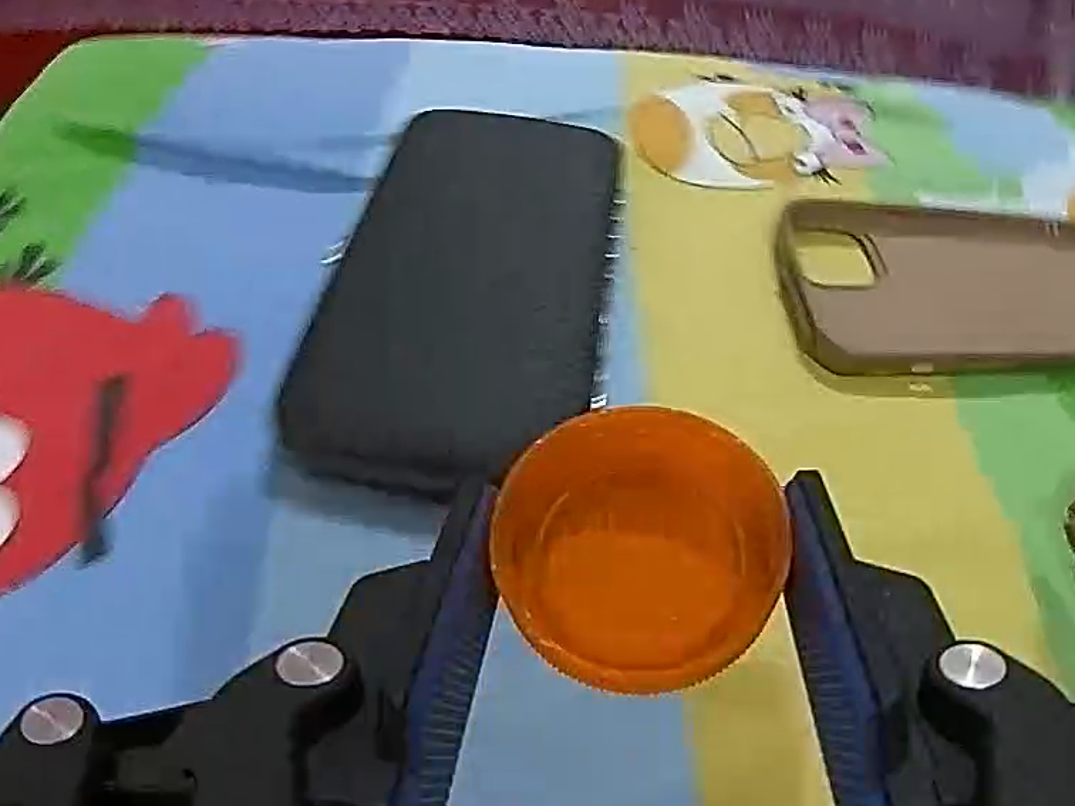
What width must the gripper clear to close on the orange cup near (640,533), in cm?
3.7 cm
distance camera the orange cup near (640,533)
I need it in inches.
4.2 in
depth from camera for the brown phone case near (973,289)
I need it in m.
0.293 m
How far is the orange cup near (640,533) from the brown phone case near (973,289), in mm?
222 mm
